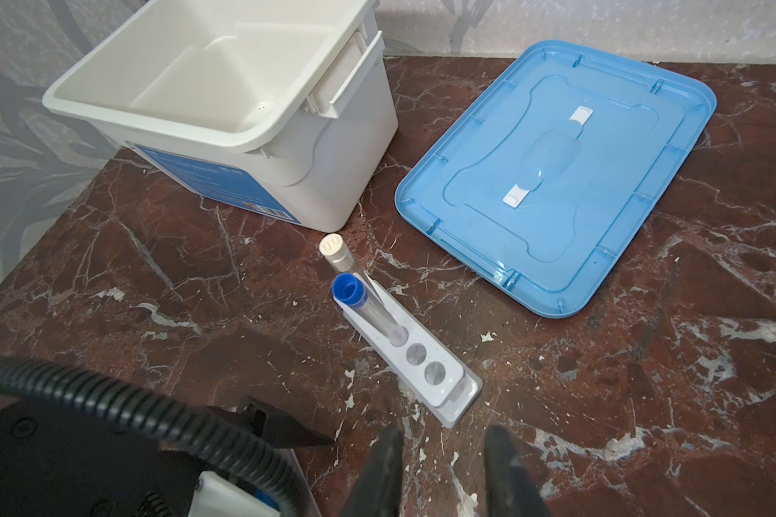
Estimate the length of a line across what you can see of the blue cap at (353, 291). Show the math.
Physical span ~ 2.1 cm
Opposite edges: (333, 280), (366, 299)
Span in pixels = sqrt((366 - 333)**2 + (299 - 280)**2) = 38 px
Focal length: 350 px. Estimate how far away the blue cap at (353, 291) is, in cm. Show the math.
Distance = focal length * physical span / span in pixels = 350 * 2.1 / 38 = 19.3 cm
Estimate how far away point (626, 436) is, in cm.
27.5
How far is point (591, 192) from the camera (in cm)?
37.7
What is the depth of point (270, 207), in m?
0.41
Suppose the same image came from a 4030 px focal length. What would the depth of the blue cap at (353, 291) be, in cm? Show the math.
Distance = focal length * physical span / span in pixels = 4030 * 2.1 / 38 = 222.7 cm
